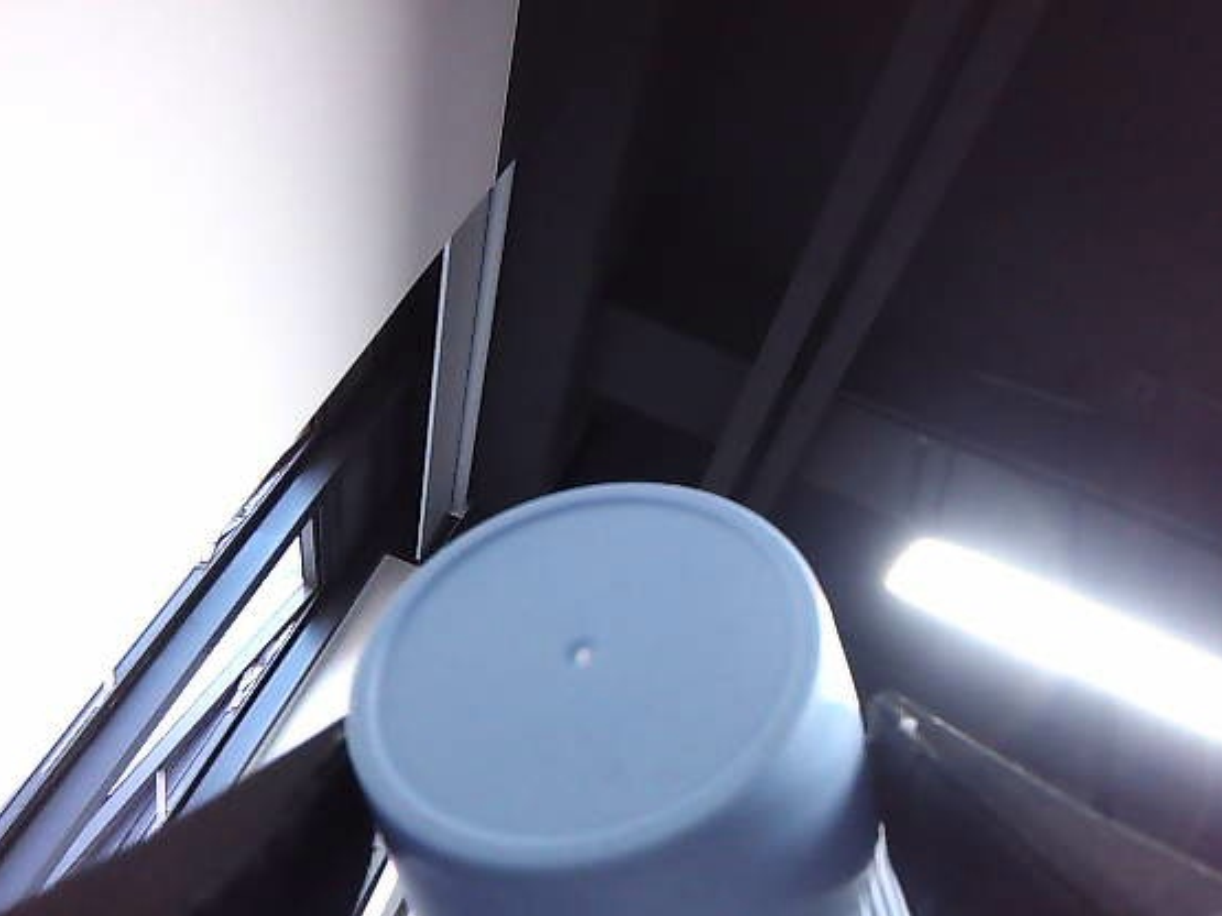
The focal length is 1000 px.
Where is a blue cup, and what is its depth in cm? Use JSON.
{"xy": [606, 738], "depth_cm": 10.6}
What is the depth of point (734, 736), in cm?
10.3
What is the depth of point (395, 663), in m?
0.12
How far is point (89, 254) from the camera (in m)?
0.97
